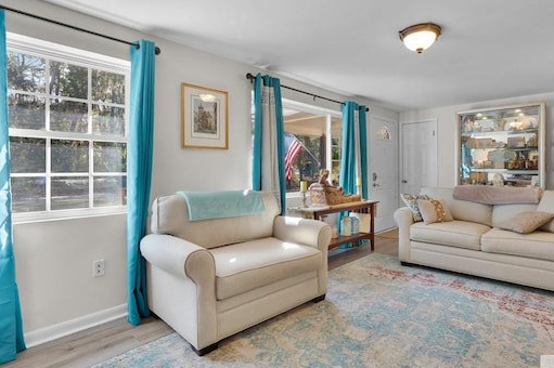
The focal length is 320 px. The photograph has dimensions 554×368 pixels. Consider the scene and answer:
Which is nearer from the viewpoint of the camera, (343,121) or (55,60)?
(55,60)

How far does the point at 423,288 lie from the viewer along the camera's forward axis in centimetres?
296

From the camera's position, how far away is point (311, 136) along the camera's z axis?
15.2 ft

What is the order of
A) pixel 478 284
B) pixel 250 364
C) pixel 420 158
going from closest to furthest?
pixel 250 364 < pixel 478 284 < pixel 420 158

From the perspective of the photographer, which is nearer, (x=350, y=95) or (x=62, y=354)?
(x=62, y=354)

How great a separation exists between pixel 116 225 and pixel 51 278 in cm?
52

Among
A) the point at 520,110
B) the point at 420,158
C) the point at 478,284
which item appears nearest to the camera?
the point at 478,284

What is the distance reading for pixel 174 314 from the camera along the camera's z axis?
2.30 metres

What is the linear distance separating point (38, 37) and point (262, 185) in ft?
7.10

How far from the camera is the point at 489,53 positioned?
294 centimetres

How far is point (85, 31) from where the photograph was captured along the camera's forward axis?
7.84 ft

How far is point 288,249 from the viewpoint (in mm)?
2619

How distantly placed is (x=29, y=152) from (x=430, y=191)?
408cm

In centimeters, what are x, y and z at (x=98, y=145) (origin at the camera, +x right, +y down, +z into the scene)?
(-139, -31, 266)

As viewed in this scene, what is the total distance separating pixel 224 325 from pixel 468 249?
2.50 meters

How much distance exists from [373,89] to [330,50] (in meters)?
1.69

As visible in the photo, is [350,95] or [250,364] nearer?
[250,364]

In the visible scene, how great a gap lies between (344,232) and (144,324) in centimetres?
255

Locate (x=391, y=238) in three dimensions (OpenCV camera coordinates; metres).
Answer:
(1.86, 0.87, 5.06)

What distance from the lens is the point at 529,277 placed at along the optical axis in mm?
2784

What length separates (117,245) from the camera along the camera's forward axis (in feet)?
8.78

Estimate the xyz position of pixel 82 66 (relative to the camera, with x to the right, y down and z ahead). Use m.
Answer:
(-1.46, -0.90, 2.56)

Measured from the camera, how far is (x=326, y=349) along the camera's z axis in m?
2.05
